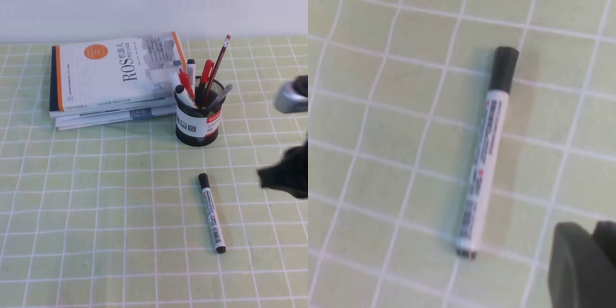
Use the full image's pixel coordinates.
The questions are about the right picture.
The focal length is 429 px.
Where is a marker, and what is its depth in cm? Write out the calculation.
Position in the image: (485, 151)
Opposite edges: (465, 256), (507, 47)
Size in pixels = sqrt((507 - 465)**2 + (256 - 47)**2) = 213 px
Actual size ~ 14.6 cm
Distance from the camera = focal length * actual size / size in pixels = 429 * 14.6 / 213 = 29.4 cm
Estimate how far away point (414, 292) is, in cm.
29.8
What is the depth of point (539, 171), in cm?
29.0
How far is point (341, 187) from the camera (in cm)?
32.4
